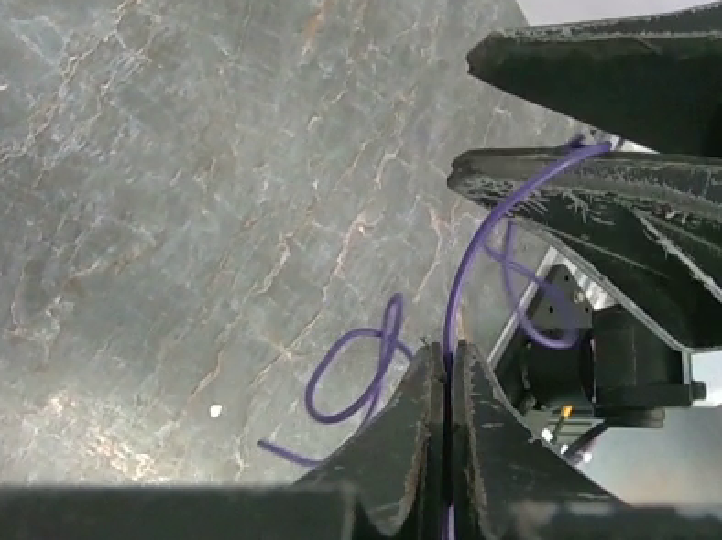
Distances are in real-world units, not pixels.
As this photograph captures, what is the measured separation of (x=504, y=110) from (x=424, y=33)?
0.342ft

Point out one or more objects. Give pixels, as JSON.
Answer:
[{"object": "purple cable", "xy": [466, 264]}]

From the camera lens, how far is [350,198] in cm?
49.6

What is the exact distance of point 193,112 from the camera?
16.89 inches

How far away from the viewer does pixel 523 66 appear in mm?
159

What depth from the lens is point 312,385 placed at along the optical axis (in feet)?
1.498

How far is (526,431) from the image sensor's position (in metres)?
0.094

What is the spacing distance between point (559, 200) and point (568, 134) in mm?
571

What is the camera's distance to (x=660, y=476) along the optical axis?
700 millimetres

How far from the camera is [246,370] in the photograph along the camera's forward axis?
1.409ft

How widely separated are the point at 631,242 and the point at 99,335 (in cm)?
29.8

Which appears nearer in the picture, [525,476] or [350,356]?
[525,476]

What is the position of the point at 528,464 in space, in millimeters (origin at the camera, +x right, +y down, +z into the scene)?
(19, 23, 82)

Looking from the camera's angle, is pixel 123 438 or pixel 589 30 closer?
pixel 589 30

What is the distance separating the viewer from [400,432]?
0.314 feet

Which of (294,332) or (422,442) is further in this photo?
(294,332)

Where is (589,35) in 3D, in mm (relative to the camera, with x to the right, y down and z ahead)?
(48, -50, 147)

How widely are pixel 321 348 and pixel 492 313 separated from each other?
0.170 meters
